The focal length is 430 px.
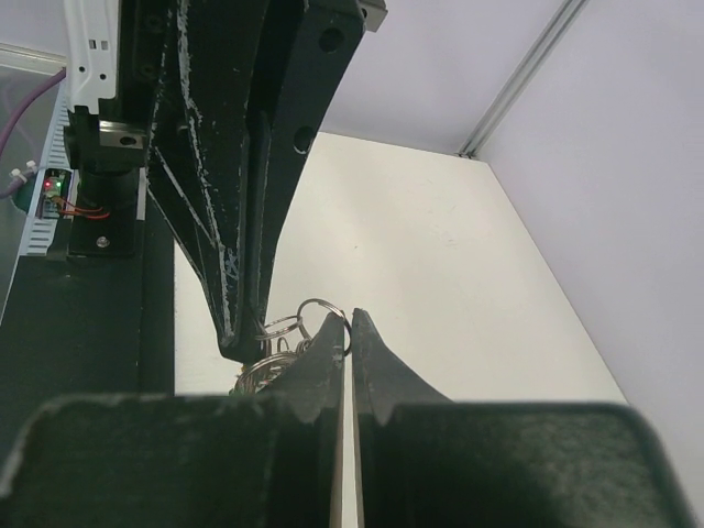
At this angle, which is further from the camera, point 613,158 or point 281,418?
point 613,158

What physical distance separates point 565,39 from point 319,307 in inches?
29.68

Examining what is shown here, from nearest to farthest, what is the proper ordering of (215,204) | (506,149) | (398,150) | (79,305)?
(215,204), (79,305), (398,150), (506,149)

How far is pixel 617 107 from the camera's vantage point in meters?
0.75

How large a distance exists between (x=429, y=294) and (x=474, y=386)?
160 mm

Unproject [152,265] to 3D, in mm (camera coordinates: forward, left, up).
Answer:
(547, 257, 5)

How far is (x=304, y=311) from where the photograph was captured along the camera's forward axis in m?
0.58

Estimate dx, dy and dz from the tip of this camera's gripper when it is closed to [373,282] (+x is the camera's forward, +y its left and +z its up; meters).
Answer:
(0.518, -0.033, -0.002)

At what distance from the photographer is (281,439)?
4.2cm

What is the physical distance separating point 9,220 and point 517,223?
87.6cm

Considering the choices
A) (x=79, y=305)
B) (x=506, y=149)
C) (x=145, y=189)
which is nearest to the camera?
(x=79, y=305)

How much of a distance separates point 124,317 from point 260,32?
1.483ft

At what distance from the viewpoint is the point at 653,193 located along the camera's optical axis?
690 mm

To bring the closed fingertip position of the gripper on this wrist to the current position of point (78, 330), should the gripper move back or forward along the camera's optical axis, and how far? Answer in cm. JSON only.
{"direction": "forward", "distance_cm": 31.0}

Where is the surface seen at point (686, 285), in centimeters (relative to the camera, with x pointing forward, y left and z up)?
(64.0, -50.3, -2.4)

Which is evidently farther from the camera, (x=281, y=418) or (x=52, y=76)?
(x=52, y=76)

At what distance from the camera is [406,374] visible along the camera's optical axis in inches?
3.60

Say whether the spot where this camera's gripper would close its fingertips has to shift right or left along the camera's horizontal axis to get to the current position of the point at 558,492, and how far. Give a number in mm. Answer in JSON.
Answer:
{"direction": "right", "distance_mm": 16}

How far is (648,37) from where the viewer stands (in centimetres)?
70.9

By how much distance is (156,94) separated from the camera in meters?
0.15

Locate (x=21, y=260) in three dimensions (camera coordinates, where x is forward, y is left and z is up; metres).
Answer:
(0.482, 0.377, 0.011)

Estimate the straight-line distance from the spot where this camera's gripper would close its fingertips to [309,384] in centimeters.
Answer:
6.5

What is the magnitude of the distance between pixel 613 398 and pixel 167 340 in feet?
2.25

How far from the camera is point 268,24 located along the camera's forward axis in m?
0.13

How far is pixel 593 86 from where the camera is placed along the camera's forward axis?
798 mm

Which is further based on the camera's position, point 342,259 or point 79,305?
point 342,259

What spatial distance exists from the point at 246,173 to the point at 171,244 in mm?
477
